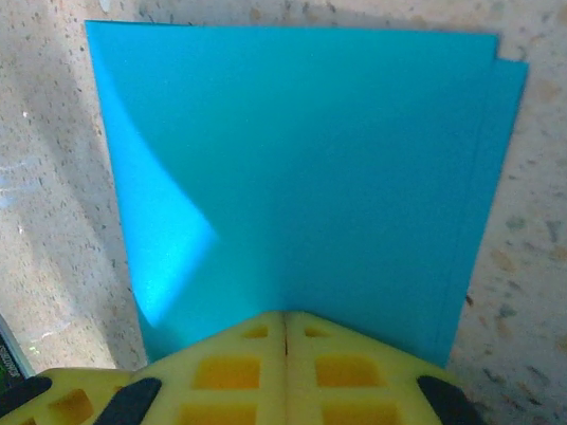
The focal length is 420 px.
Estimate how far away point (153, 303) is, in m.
0.133
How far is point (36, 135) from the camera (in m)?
0.187
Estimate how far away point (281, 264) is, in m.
0.090
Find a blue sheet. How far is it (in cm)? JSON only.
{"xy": [309, 169], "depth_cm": 7.8}
